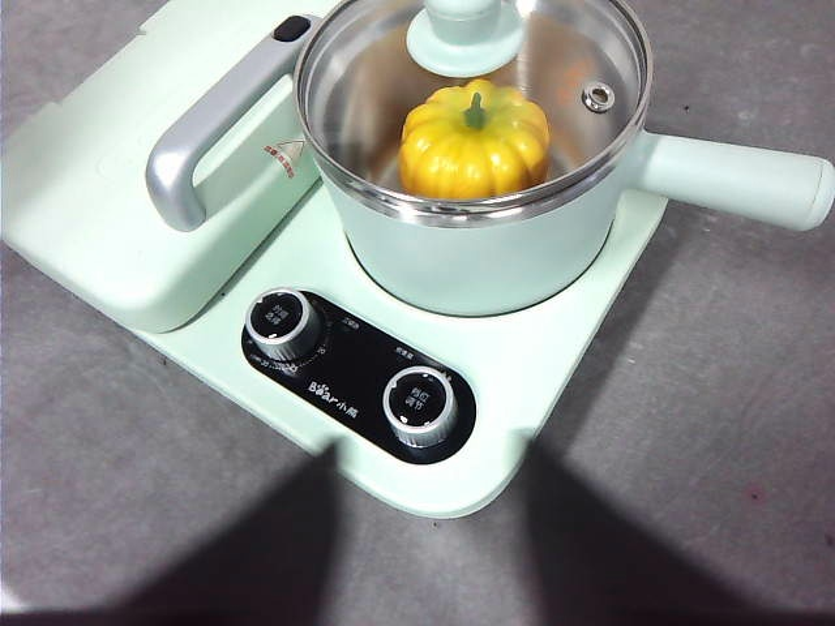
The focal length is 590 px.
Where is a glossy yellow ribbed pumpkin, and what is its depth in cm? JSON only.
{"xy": [476, 142], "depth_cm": 29.1}
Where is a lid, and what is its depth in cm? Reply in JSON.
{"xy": [581, 64], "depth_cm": 27.2}
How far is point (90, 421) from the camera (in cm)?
36.0
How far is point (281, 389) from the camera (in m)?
0.296
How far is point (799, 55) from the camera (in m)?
0.442
